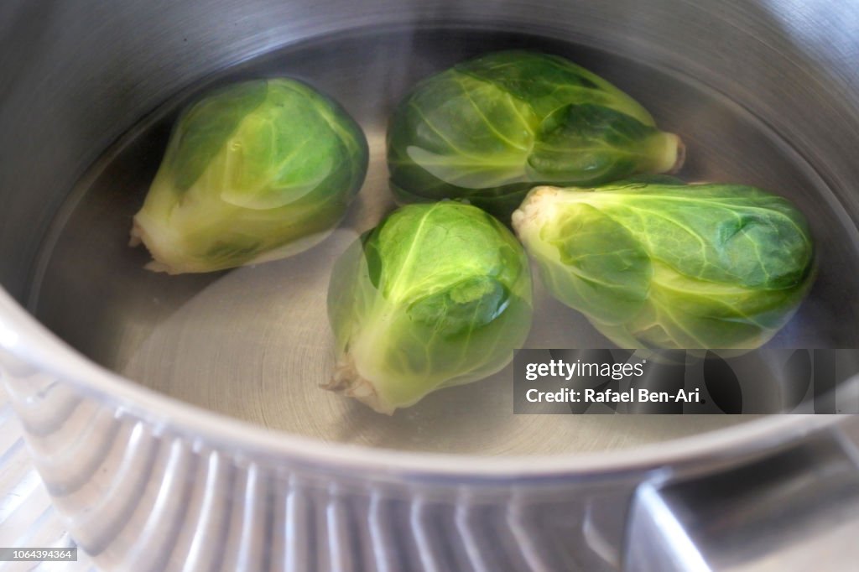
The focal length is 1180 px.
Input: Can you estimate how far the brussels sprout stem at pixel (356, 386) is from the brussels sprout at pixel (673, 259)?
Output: ~2.1 in
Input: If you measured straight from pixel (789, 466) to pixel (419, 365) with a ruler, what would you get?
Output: ~2.5 in
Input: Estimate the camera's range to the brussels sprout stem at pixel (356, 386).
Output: ~7.2 in
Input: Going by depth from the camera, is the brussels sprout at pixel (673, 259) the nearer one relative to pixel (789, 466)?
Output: no
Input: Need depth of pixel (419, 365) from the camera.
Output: ~7.1 in
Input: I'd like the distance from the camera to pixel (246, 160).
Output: ~7.7 in
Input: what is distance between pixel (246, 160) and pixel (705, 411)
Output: ~3.4 in
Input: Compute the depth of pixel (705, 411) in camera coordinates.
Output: ~7.8 in
